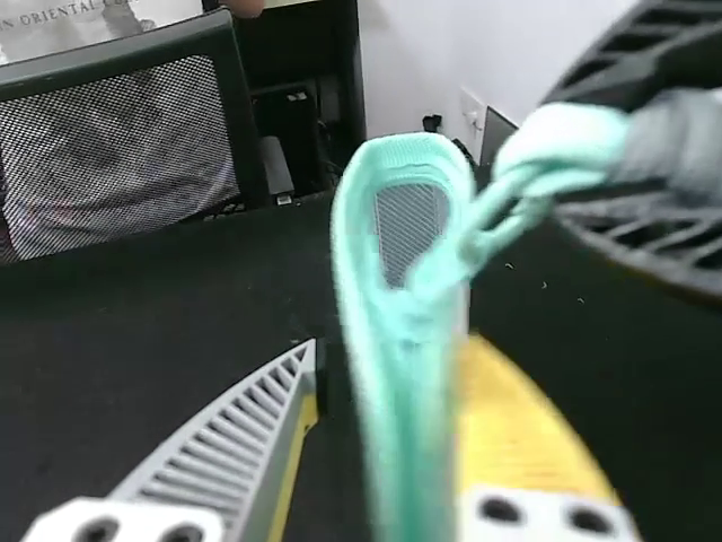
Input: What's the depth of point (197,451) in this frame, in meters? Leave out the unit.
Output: 0.097
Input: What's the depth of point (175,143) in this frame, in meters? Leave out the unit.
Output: 0.655
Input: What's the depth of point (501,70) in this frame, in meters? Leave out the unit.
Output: 1.492
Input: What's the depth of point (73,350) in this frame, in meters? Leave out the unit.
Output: 0.394
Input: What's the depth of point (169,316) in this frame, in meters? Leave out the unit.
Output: 0.411
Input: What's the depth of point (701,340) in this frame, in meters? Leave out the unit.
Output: 0.351
